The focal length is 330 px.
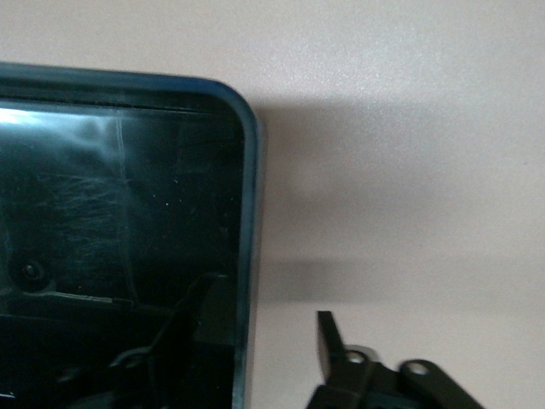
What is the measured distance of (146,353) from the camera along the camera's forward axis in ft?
0.387

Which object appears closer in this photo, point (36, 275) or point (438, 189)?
point (438, 189)

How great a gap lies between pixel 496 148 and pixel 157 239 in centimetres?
19.2

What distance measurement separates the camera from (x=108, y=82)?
0.095 meters

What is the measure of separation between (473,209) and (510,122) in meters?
0.048

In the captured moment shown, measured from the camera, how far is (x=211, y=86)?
95 millimetres

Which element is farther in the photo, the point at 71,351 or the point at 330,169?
the point at 71,351

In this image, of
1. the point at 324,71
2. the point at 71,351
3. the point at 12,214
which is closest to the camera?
the point at 324,71

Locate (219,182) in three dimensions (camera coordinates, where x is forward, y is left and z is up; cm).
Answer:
(17.9, 3.0, 1.3)

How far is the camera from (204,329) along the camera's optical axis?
0.202 metres

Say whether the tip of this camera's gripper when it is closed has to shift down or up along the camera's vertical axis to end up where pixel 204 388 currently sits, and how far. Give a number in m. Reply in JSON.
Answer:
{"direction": "down", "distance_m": 0.057}

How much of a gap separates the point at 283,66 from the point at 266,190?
0.221 feet

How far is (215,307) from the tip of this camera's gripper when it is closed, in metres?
0.043

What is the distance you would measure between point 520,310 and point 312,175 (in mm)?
150

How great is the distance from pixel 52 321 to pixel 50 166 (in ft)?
0.336

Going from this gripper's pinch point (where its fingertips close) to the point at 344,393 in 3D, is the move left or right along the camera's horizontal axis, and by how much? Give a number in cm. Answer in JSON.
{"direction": "right", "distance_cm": 3.0}

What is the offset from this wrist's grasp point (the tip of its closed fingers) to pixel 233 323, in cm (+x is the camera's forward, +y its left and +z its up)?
(3.5, 1.4, -1.1)

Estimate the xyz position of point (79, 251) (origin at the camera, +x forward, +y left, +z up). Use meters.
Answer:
(0.197, 0.117, -0.028)

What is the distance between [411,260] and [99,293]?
0.191 m

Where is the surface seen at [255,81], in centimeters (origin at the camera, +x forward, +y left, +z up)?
(17.4, 1.0, 6.6)

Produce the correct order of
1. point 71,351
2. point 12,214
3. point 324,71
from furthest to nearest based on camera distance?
point 71,351, point 12,214, point 324,71

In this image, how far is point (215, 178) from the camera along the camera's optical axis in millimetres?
179

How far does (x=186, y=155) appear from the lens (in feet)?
0.577

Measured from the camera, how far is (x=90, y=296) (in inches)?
8.02

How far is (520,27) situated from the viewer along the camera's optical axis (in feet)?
0.515

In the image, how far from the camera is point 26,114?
6.93 inches

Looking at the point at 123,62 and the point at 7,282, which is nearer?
the point at 123,62
